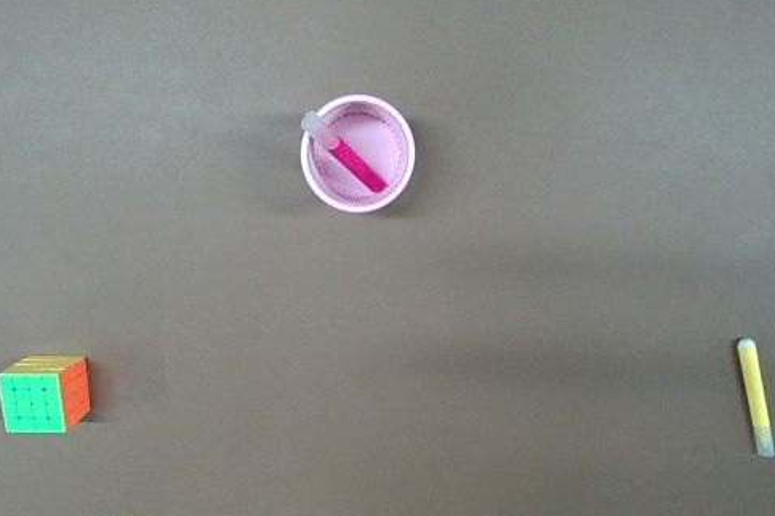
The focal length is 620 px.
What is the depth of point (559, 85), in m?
0.561
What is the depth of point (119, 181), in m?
0.587
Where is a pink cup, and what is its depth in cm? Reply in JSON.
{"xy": [370, 125], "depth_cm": 56.4}
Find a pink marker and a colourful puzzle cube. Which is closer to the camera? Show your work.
Pink marker: pixel (313, 125), depth ≈ 46.9 cm
Colourful puzzle cube: pixel (42, 393), depth ≈ 58.0 cm
Comparison: 46.9 < 58.0
Closer to the camera: pink marker
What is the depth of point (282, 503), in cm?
67.3
